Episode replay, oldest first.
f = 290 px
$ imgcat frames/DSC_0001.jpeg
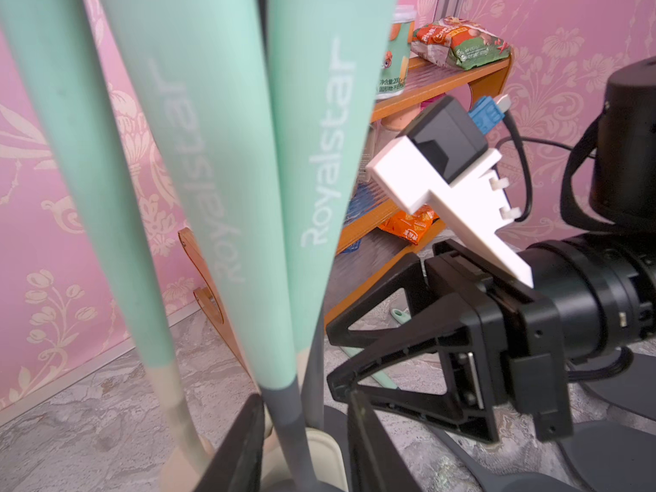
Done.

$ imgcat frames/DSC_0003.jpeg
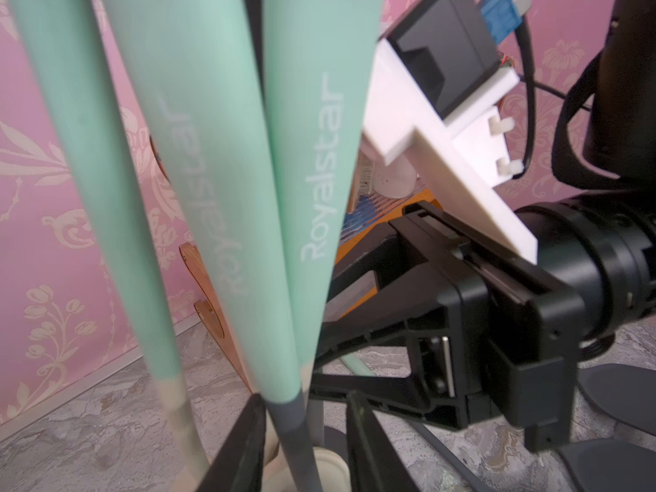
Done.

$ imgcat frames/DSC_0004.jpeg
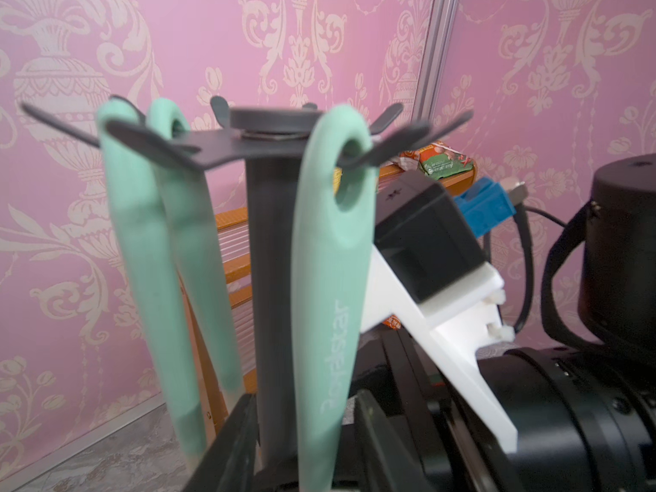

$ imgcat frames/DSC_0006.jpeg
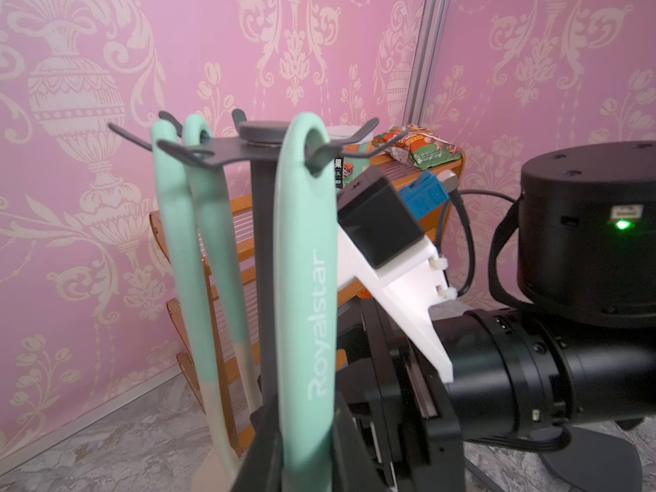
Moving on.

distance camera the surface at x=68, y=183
Looks like 11.8 in.
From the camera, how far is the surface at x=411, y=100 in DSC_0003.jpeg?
Estimated at 3.4 in.
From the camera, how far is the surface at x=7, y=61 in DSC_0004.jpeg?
About 8.8 in.
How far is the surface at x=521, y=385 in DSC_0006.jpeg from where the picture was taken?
Looks like 5.4 in.
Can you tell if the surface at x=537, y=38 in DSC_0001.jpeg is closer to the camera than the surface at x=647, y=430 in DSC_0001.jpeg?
Nope
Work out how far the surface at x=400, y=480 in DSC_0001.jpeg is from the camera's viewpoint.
Depth: 2.4 in.
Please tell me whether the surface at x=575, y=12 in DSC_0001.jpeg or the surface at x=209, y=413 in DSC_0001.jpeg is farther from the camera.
The surface at x=575, y=12 in DSC_0001.jpeg.
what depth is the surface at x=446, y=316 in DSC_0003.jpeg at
It's 4.0 in away.
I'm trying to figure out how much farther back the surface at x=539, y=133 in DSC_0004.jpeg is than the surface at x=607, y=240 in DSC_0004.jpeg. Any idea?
Around 16.2 in deeper.
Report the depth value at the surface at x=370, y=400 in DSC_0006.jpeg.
Looks like 5.1 in.
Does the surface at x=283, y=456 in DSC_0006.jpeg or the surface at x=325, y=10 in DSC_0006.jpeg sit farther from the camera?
The surface at x=325, y=10 in DSC_0006.jpeg is farther.
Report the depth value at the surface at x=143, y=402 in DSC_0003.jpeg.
Depth: 14.2 in.
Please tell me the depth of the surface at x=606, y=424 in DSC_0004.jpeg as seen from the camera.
It's about 4.4 in away.
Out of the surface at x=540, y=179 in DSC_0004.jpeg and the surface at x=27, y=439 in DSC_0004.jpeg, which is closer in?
It looks like the surface at x=27, y=439 in DSC_0004.jpeg is nearer.
